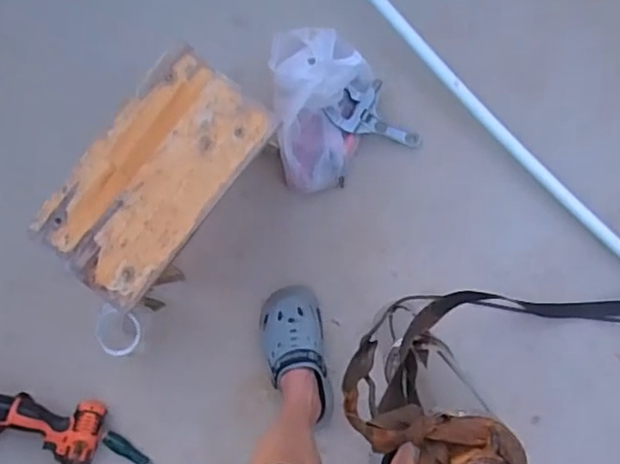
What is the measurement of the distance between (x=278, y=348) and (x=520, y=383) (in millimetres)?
445

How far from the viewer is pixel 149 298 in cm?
105.4

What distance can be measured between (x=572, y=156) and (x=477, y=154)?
0.19 meters

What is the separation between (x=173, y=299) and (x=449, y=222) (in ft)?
1.66

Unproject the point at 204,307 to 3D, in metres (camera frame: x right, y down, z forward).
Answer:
(-0.185, 0.134, 1.103)

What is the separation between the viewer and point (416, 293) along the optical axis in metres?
1.11

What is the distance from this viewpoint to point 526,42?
106.2 centimetres

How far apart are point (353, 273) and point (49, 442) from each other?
595 millimetres

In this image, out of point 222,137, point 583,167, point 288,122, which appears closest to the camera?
point 222,137

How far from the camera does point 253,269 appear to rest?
3.595ft

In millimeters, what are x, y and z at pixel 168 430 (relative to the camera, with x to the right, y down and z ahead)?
(-253, 356, 1113)

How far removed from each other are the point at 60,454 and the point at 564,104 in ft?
3.50

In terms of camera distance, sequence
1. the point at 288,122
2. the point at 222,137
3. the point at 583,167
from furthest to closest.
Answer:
the point at 583,167 → the point at 288,122 → the point at 222,137

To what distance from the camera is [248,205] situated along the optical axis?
108.4 centimetres

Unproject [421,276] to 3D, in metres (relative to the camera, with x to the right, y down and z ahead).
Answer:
(0.200, 0.081, 1.109)

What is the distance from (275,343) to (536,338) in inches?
18.52

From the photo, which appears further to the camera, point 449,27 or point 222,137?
point 449,27

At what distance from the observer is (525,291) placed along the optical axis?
1093mm

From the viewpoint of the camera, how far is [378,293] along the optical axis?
1113 mm

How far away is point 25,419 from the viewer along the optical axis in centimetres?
105.2

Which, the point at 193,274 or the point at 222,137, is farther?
the point at 193,274

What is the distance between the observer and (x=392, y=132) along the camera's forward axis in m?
1.09

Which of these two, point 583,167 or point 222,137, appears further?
point 583,167
